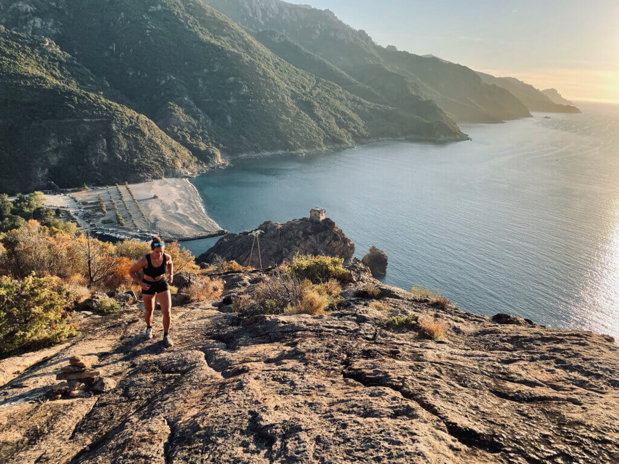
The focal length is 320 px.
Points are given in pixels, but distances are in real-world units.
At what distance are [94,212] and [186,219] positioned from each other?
20.8 m

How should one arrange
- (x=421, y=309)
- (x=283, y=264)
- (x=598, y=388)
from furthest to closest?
1. (x=283, y=264)
2. (x=421, y=309)
3. (x=598, y=388)

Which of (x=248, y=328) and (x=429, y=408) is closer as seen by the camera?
(x=429, y=408)

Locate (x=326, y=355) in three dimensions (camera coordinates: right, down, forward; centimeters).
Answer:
(33, 246, 646)

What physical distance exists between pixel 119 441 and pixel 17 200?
91.2m

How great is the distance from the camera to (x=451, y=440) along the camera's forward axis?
378cm

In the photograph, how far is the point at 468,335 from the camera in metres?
8.53

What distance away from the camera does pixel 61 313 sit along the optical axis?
342 inches

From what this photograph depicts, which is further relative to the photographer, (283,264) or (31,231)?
(31,231)

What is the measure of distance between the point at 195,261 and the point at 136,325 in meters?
45.2

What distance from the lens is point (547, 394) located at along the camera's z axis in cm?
504

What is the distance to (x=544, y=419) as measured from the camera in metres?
4.25

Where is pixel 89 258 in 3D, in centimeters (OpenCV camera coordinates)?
(-984, 120, 1452)

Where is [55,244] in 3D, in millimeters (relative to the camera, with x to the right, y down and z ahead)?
(-13241, 679, 16938)

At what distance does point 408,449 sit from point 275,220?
251 ft

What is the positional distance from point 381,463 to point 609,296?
2501 inches

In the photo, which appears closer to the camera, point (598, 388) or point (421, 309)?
point (598, 388)

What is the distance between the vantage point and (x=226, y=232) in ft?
235

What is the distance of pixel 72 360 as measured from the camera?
5777 millimetres

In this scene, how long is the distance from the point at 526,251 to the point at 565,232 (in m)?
16.2

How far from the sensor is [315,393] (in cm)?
510

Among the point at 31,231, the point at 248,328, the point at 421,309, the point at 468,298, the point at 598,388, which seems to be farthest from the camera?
the point at 468,298

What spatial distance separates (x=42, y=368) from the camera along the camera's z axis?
632cm
